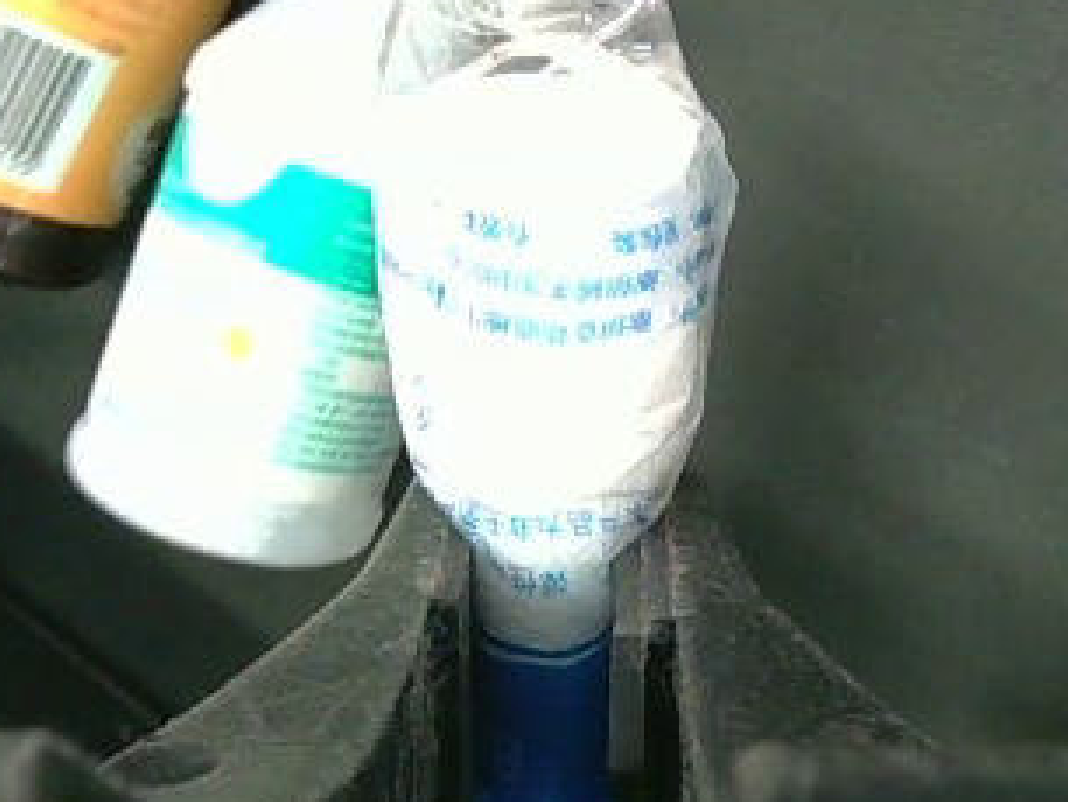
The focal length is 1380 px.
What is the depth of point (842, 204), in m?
0.204
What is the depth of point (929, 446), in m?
0.200
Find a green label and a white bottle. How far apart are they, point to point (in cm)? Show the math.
Green label: at (309, 222), depth ~ 17.8 cm
White bottle: at (239, 425), depth ~ 18.1 cm
Difference across the image ~ 2.8 cm
Depth difference = 18.1 - 17.8 = 0.3 cm
Total distance = sqrt(difference across the image**2 + depth difference**2) = sqrt(2.8**2 + 0.3**2) = 2.8 cm
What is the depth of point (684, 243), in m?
0.108
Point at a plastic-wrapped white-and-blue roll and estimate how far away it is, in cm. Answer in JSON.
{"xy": [558, 194], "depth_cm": 10.3}
